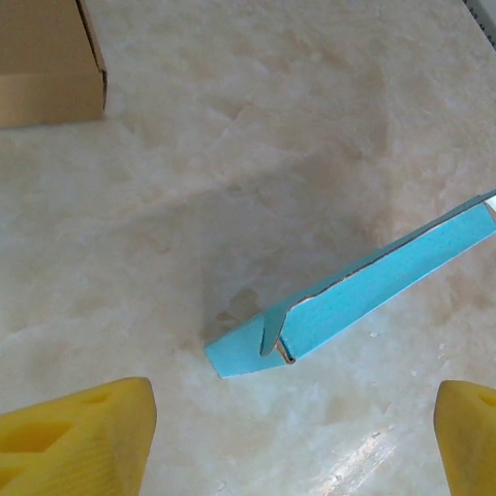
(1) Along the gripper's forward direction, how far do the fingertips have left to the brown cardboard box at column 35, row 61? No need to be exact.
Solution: About 23 centimetres along the axis.
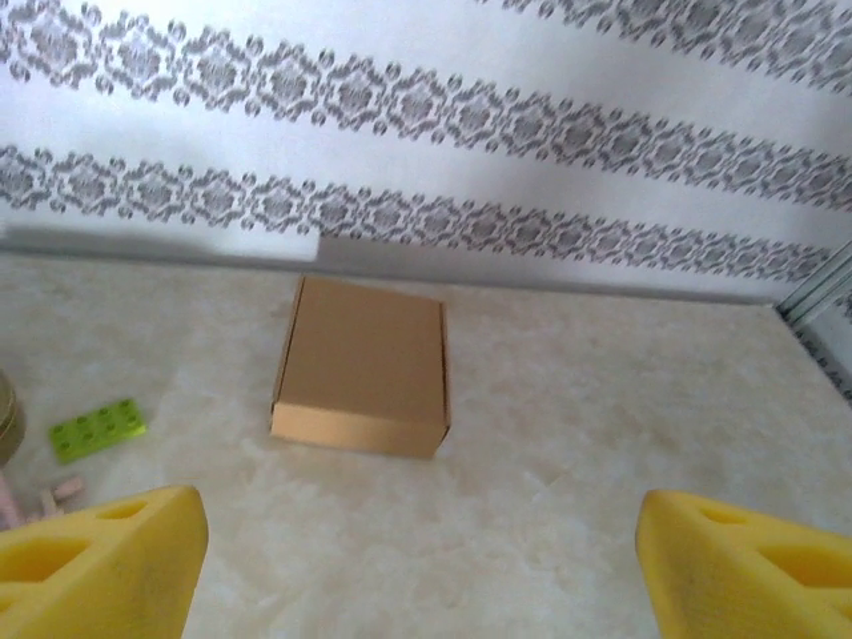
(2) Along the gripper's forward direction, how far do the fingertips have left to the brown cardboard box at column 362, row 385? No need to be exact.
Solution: About 32 centimetres along the axis.
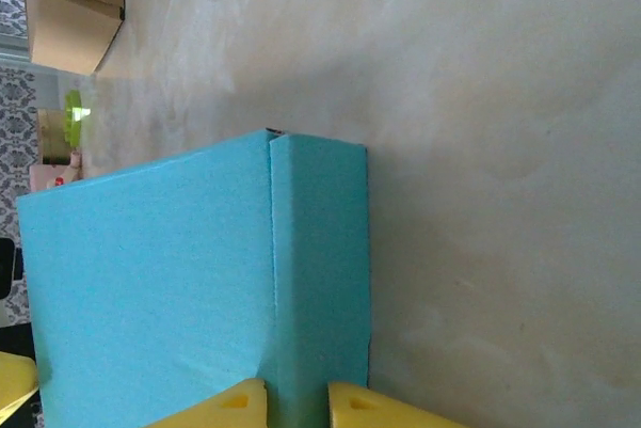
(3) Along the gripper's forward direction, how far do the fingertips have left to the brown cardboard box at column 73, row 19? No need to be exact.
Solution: About 26 centimetres along the axis.
